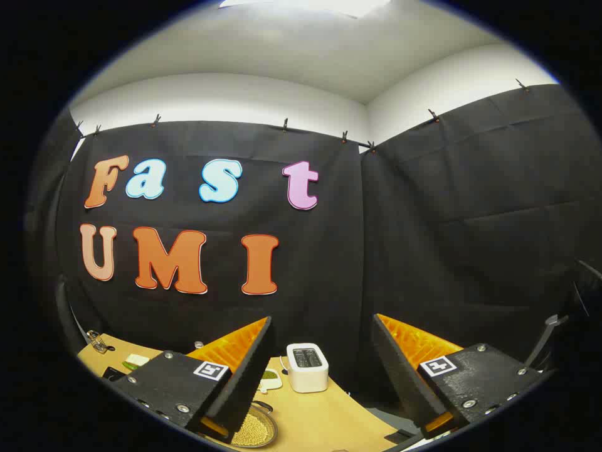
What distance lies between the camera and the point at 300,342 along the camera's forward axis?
0.837 meters

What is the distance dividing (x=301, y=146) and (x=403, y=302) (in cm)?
98.0

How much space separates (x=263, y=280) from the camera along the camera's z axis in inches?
32.29

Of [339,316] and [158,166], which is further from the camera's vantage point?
[339,316]

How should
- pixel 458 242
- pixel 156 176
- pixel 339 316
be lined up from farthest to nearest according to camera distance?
1. pixel 339 316
2. pixel 156 176
3. pixel 458 242

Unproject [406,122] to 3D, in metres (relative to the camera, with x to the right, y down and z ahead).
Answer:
(0.771, -0.908, 1.186)

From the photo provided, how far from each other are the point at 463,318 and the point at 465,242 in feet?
1.039

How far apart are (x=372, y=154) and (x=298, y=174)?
530mm

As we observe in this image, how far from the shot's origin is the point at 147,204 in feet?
2.189

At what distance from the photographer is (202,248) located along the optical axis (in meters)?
0.745

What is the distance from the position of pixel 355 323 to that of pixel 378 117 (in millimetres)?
1882

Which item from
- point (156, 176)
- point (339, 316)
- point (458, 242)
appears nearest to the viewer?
point (458, 242)

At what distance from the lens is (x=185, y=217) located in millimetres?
732

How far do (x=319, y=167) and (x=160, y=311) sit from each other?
109.0 cm

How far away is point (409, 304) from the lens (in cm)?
70.5

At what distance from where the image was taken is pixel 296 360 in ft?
1.642

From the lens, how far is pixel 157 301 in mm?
642

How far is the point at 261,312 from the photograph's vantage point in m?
0.803

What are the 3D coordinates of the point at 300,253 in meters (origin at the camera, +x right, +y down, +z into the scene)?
(-0.005, 0.143, 0.899)

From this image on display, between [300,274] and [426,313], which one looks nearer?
[426,313]

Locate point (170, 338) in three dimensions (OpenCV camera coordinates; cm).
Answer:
(-61.3, 56.5, 63.1)

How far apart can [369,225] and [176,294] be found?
102.2 centimetres

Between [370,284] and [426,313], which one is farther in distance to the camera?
[370,284]
